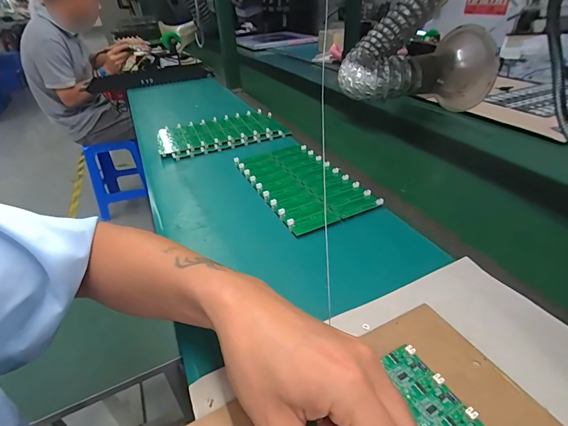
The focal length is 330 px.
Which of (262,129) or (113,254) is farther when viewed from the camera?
(262,129)

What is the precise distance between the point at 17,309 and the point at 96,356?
370 millimetres

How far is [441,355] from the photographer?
278 mm

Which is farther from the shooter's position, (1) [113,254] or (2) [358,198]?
(2) [358,198]

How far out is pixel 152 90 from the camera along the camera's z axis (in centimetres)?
113.9

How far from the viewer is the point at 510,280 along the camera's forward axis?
0.339 m

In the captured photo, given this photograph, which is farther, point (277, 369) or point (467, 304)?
point (467, 304)

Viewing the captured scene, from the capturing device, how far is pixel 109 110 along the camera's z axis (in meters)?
1.580

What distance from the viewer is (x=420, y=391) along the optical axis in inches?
9.70

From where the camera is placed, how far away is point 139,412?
87.4 cm

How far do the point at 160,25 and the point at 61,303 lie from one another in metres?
1.562

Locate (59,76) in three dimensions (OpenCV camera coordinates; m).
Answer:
(-0.944, -0.573, 1.378)

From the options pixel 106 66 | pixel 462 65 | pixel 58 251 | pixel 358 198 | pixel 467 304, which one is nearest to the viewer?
pixel 58 251

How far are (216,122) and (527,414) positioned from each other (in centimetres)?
72.4

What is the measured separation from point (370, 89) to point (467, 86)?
220 mm

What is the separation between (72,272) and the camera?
283 mm

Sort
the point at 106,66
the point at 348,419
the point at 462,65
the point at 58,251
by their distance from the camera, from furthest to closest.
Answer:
1. the point at 106,66
2. the point at 462,65
3. the point at 58,251
4. the point at 348,419

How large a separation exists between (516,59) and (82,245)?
2.546 m

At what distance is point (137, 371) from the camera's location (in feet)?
1.915

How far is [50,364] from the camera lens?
57.6 centimetres

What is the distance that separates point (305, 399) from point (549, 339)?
0.815ft

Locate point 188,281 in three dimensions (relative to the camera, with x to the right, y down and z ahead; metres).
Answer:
(-0.069, 0.050, 0.238)

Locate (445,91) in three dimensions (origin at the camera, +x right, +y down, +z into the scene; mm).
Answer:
(348, -263, 707)
